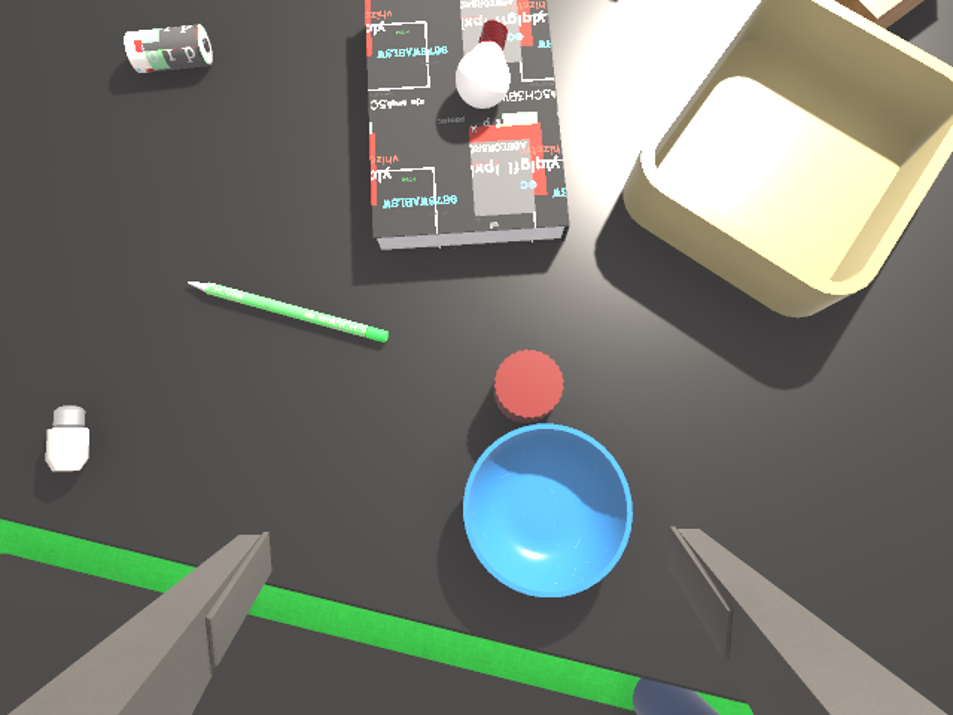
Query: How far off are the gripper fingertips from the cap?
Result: I estimate 21.3 cm.
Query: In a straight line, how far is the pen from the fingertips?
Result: Approximately 28.1 cm.
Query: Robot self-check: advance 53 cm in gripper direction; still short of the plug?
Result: no
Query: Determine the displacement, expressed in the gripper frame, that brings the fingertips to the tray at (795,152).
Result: Head 22.6 cm right, 13.4 cm up and 29.8 cm forward.
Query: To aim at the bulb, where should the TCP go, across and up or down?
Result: Jog 1.0 cm right and 17.7 cm up.
